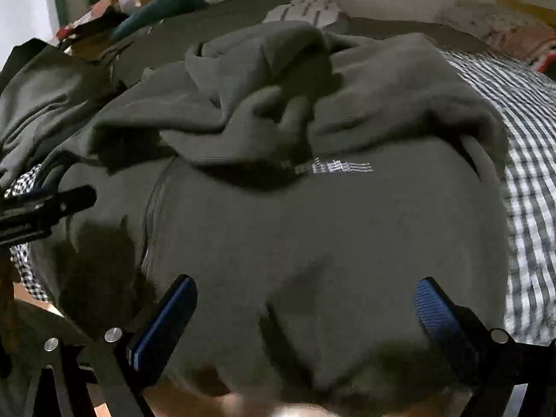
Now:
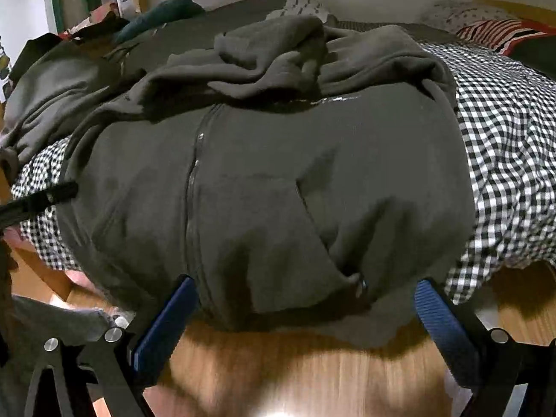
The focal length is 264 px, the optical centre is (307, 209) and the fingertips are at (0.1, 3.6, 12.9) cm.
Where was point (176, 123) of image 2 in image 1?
[130, 182]
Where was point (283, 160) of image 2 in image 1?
[252, 268]
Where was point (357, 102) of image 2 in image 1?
[365, 176]
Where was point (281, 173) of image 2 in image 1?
[248, 288]
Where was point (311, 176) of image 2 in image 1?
[291, 295]
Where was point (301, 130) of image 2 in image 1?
[278, 221]
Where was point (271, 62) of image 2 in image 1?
[237, 107]
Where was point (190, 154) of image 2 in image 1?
[141, 238]
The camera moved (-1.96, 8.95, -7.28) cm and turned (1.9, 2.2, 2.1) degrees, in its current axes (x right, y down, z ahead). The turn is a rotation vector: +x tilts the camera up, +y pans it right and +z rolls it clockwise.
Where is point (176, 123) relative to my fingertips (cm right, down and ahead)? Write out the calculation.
Match in image 1: (130, 182)
Lens distortion: too large to triangulate
Depth ≈ 26.9 cm
Right of the camera ≈ -15.3 cm
Down from the camera ≈ -10.1 cm
From the fingertips = (right, down, depth) - fingertips = (-15.3, -10.1, 26.9) - (0.1, 3.6, 12.9) = (-15.4, -13.7, 14.0) cm
Would the fingertips close on that exact spot? no
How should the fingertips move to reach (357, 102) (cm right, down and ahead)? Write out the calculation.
Match in image 1: (365, 176)
Lens distortion: too large to triangulate
Depth ≈ 24.5 cm
Right of the camera ≈ 5.1 cm
Down from the camera ≈ -10.7 cm
From the fingertips = (right, down, depth) - fingertips = (5.1, -10.7, 24.5) - (0.1, 3.6, 12.9) = (5.0, -14.3, 11.6) cm
Would the fingertips close on that exact spot? no
